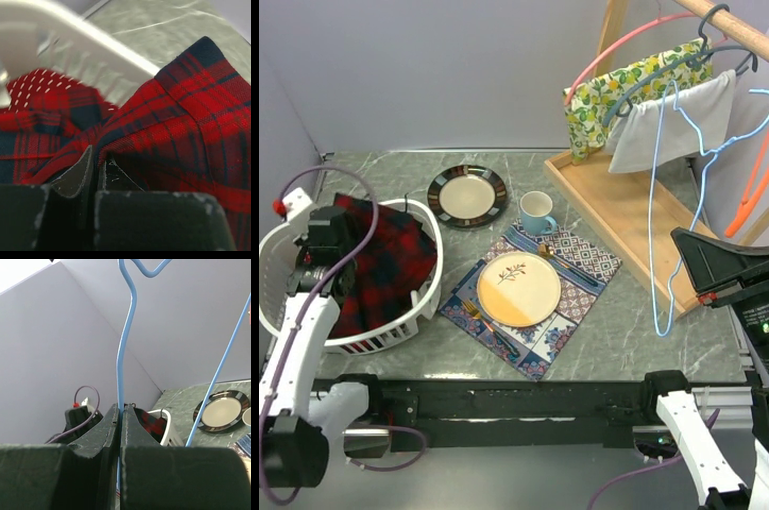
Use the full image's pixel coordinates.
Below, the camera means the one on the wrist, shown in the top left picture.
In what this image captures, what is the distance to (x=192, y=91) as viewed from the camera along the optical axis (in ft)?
0.431

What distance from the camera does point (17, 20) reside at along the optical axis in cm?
20.6

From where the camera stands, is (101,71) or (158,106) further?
(101,71)

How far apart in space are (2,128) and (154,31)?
35.5cm

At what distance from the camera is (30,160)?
0.715 feet

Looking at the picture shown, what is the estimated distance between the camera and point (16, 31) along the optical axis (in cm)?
21.6

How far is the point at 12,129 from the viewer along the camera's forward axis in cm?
22.9

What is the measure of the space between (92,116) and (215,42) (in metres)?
0.373

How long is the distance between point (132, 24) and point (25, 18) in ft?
0.872

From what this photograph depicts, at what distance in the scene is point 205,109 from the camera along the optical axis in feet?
0.416

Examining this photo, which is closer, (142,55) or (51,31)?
(51,31)

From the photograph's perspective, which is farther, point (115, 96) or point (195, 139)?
point (115, 96)

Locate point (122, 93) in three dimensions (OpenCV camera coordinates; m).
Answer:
(-0.004, -0.042, 0.273)

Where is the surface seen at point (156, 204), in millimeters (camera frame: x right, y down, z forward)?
(5, 12, 32)

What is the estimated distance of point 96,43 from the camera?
21.4 centimetres

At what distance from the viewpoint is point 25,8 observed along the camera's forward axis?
0.195 meters

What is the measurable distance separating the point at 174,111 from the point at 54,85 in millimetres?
196
